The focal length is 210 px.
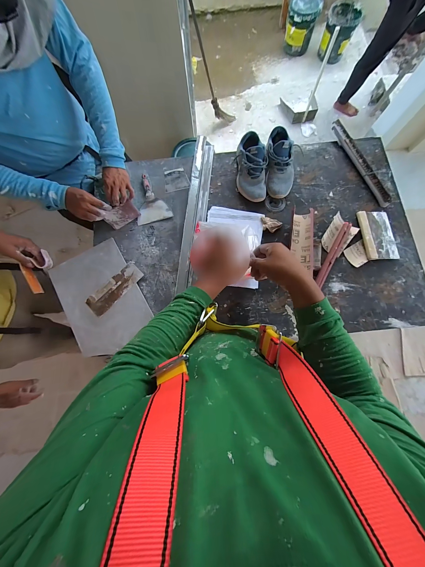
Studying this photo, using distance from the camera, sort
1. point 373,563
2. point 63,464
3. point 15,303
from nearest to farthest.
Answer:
point 373,563 < point 63,464 < point 15,303

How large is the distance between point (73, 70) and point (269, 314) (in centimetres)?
91.7

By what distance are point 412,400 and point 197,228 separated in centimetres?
177.6

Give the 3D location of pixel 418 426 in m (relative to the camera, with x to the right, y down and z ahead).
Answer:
(1.295, 0.895, 1.298)

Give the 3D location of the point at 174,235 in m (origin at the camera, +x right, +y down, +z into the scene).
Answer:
(-0.149, -0.186, 0.805)

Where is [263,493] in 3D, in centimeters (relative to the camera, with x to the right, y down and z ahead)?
(4.2, 17.2, 17.0)

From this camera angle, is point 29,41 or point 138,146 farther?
point 138,146

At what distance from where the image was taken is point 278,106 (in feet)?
6.620

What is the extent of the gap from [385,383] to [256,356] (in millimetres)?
1541

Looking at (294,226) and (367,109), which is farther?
(367,109)

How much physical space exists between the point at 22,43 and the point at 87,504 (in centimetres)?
84.7

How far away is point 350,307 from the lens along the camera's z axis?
2.381ft

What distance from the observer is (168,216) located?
81.4cm

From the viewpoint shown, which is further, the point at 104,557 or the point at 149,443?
the point at 149,443

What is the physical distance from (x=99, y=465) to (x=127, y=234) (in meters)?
0.752

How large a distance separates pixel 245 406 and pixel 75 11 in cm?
177.1

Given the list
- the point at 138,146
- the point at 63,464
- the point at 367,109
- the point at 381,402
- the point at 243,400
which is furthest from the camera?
the point at 367,109

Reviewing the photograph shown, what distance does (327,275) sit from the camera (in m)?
0.721

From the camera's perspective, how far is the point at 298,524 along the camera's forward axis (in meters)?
0.152

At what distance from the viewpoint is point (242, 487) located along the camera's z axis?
174 mm

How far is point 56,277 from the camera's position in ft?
2.444

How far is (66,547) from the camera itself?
13.8cm

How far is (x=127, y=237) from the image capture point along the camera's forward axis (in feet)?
2.639
